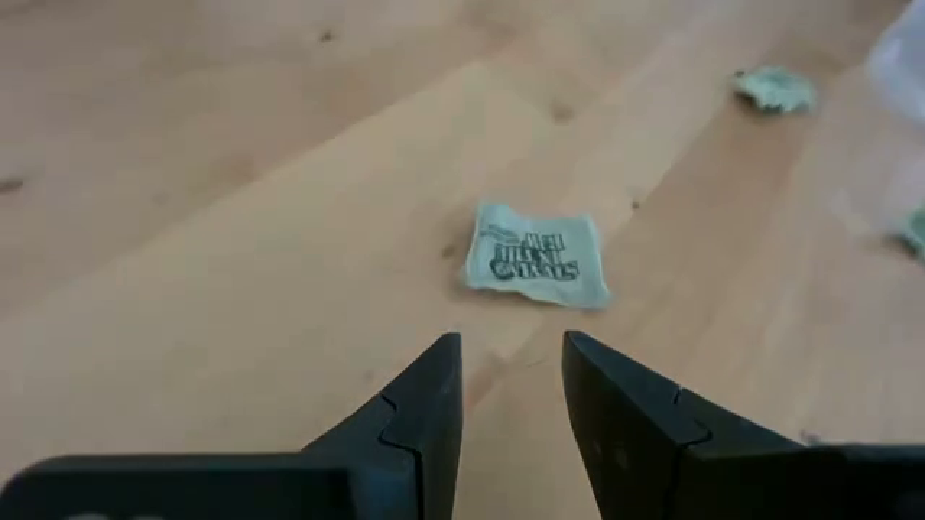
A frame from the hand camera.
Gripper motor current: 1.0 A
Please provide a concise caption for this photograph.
A robotic gripper is positioned above a wooden surface on which small pale green items lie.

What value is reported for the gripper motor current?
The reported gripper motor current is 1.0 A.

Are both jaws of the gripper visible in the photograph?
Yes, both are visible.

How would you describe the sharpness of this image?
The image is somewhat soft and slightly blurred overall.

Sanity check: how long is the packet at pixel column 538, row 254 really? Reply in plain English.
About 48 millimetres.

